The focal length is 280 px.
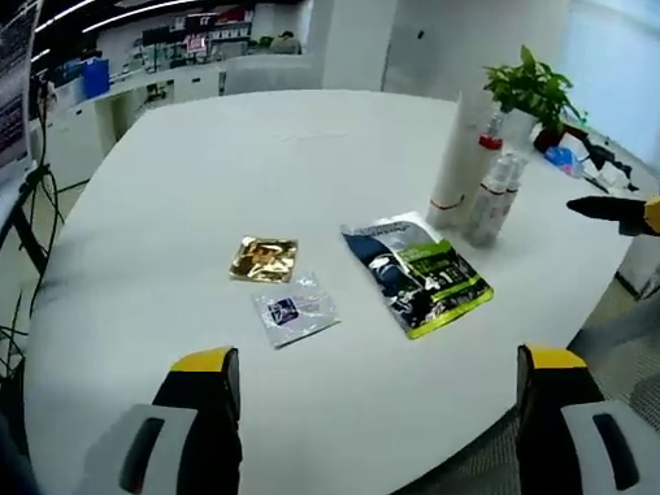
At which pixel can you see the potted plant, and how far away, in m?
(529, 90), 0.640 m

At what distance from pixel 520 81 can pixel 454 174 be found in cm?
82.9

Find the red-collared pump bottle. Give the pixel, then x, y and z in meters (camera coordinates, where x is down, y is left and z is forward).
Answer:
[489, 148], at (-0.121, -0.193, 0.280)

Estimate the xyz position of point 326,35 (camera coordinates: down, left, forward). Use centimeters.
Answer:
(-204.4, 11.4, 209.6)

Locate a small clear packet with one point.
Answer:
(295,309)

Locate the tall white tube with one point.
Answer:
(455, 155)

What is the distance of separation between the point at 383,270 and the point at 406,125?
0.58 meters

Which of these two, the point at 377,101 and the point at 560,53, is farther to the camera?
the point at 560,53

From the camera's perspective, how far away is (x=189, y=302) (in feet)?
0.78

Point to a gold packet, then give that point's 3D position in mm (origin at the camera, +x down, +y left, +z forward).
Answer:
[264, 259], at (13, 70, 287)

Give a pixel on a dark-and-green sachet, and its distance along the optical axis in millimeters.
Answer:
(417,276), 275 millimeters

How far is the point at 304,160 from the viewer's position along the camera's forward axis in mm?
470

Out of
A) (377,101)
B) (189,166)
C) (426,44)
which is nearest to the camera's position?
(189,166)

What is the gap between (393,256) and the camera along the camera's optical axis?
29.6 centimetres

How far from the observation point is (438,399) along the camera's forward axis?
0.18m

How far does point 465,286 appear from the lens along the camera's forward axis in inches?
10.48

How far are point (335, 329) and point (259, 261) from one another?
0.363 ft

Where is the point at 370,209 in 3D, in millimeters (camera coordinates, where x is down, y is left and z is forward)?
(-51, -56, 369)

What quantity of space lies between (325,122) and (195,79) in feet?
5.84

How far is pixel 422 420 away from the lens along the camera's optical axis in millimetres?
168

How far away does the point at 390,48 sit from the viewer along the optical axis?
2.80 metres

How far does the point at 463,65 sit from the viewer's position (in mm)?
2053

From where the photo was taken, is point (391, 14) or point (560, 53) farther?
point (391, 14)
